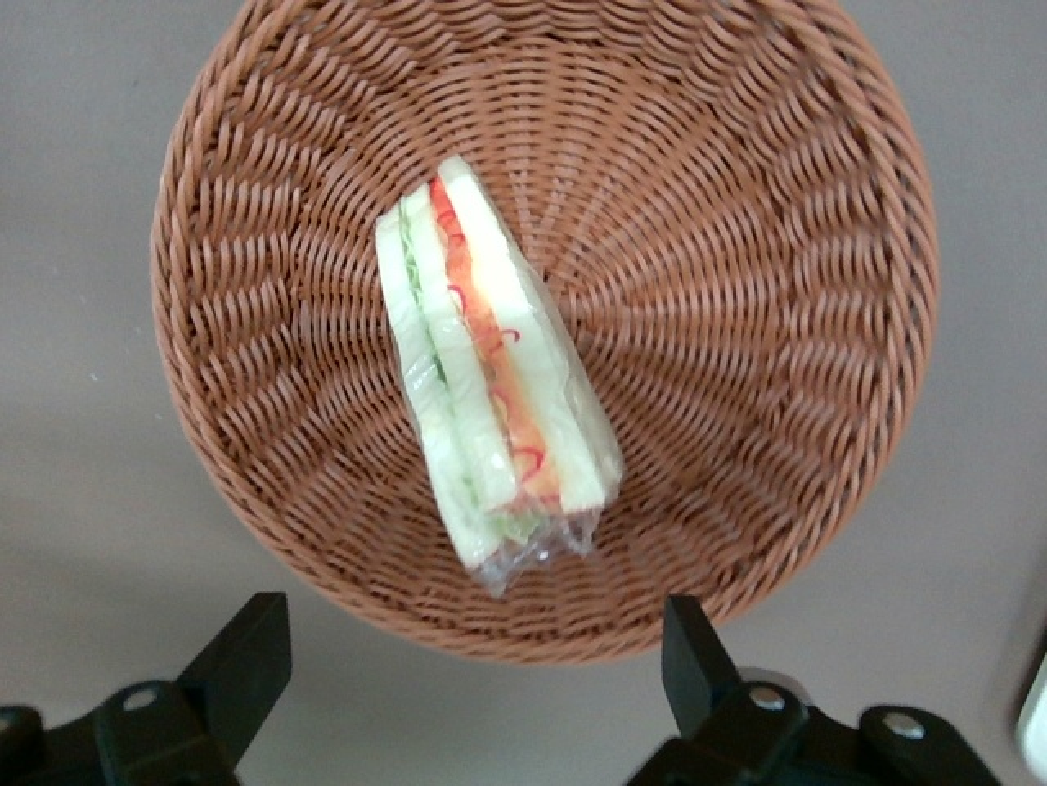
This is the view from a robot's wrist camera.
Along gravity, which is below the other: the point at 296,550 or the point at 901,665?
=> The point at 901,665 is lower.
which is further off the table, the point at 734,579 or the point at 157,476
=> The point at 734,579 is higher.
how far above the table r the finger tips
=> The tips are 0.149 m up.
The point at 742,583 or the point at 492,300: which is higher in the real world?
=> It's the point at 492,300.
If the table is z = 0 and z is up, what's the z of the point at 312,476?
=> Its height is 0.029 m.
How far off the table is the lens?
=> It's 0.292 m up.
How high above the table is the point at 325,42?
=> It's 0.042 m up.
